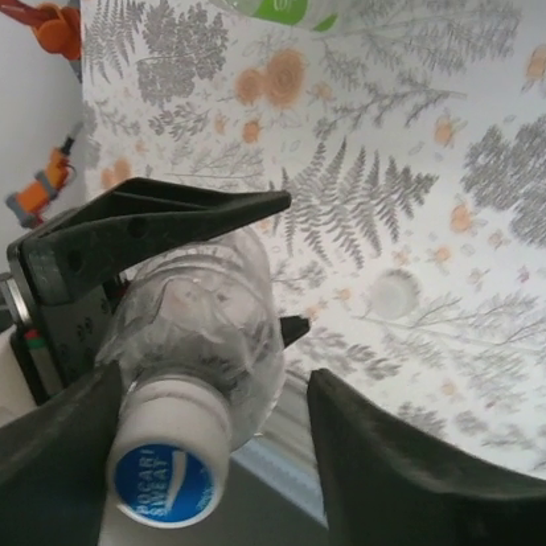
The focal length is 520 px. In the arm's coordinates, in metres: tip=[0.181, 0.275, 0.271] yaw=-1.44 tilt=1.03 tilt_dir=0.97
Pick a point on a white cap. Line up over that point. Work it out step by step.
White cap: at (171, 450)
Where the gripper would land: (213, 375)
Offset right in the image ≈ 0.021 m (measured in the arm's xy plane; from this camera angle, the point appears left of the landing spot)
Offset up in the image ≈ -0.004 m
Image right, in the arm's axes = (cos(yaw), sin(yaw)) = (cos(-1.44), sin(-1.44)) = (0.130, -0.991)
Image up, in the arm's axes = (-sin(yaw), cos(yaw)) = (0.991, 0.130)
Move = offset right × image right + offset up × image up = 0.021 × (0.130, -0.991) + (-0.004) × (0.991, 0.130) = (-0.001, -0.021) m
Target = tip + move = (0.181, 0.275) + (-0.001, -0.021) = (0.180, 0.254) m
Distance to move = √((-0.001)² + (-0.021)²) = 0.021 m
Lined up before moving (within 0.02 m)? 0.021 ≥ 0.02, so no
